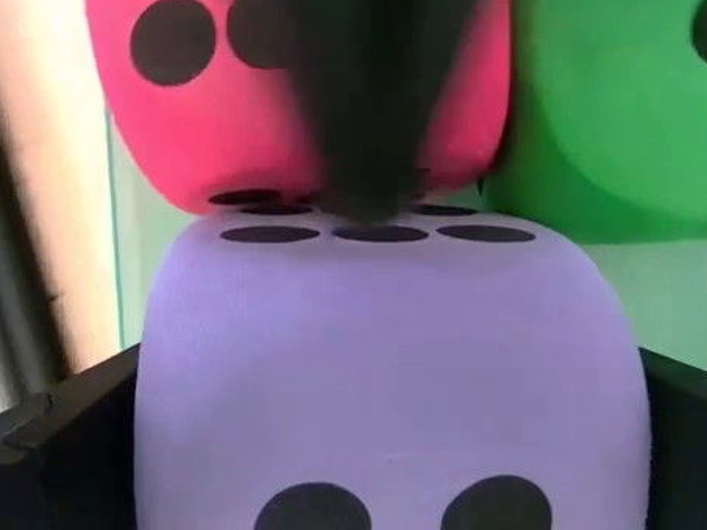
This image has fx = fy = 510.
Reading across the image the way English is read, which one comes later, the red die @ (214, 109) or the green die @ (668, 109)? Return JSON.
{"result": "the green die"}
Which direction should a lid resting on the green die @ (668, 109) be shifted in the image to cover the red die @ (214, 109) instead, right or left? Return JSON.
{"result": "left"}
